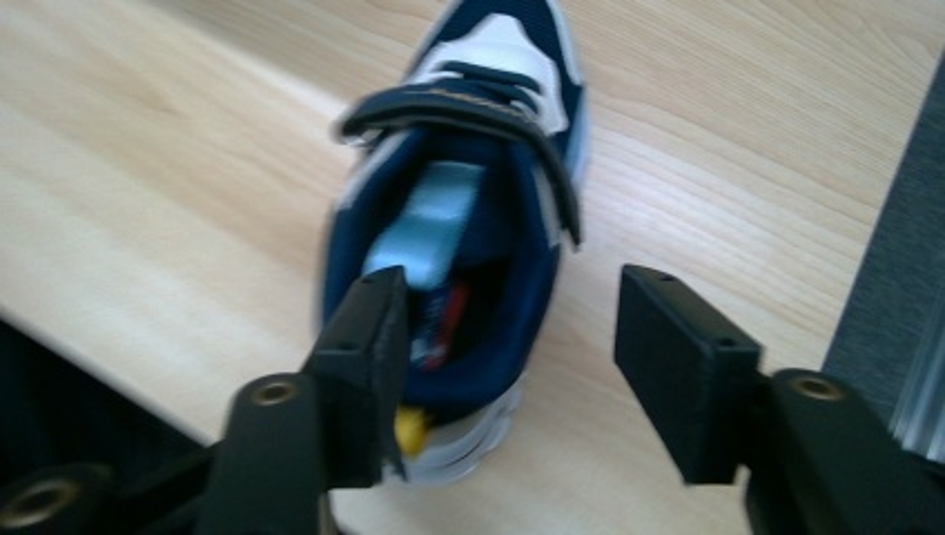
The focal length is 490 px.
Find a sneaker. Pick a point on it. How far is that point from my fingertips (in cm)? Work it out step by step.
Where the fingertips would meet: at (510, 295), depth: about 11.2 cm
Sneaker: at (458, 206), depth: about 15.0 cm
Ahead = object depth - fingertip depth = 15.0 - 11.2 = 3.8 cm
Right of the fingertips: about -1.3 cm
Down from the fingertips: about -2.5 cm
Distance = sqrt(ahead^2 + right^2 + down^2) = sqrt(3.8^2 + (-1.3)^2 + (-2.5)^2) = 4.7 cm
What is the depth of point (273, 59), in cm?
25.4
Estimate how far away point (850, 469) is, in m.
0.05
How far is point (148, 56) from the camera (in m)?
0.25
